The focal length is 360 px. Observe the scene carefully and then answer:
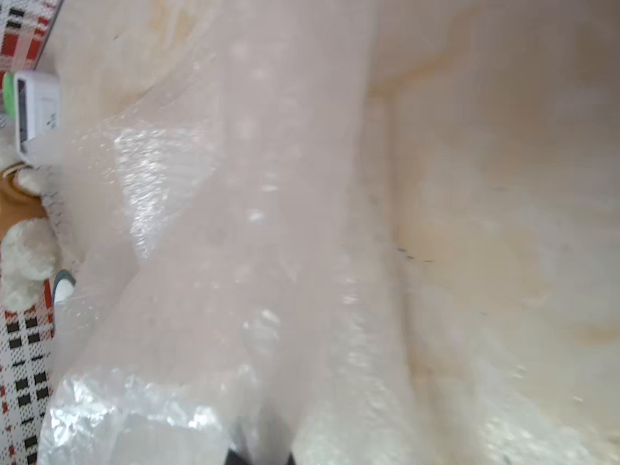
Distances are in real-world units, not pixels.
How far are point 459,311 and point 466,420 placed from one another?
0.164 feet

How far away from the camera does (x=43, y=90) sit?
0.505 meters

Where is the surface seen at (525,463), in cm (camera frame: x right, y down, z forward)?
(9.3, 9.6, 18.2)

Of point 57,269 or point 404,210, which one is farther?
point 57,269

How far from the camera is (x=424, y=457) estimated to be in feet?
0.680

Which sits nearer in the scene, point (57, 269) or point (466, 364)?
point (466, 364)

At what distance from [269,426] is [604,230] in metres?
0.145

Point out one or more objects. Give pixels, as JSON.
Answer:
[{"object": "bubble wrap", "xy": [231, 251]}]

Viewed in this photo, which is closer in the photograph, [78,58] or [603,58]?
[603,58]

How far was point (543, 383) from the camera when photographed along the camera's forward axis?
17.5 cm

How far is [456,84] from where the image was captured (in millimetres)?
184

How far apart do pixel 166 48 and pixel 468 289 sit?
12.10 inches

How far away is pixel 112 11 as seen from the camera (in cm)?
37.8

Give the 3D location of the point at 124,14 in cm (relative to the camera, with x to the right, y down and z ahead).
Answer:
(-20.0, -21.9, 36.4)

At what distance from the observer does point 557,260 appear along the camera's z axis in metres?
0.169

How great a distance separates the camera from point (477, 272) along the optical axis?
0.609 feet

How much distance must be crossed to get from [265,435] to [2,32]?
0.802 meters

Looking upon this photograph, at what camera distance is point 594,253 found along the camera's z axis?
163 millimetres
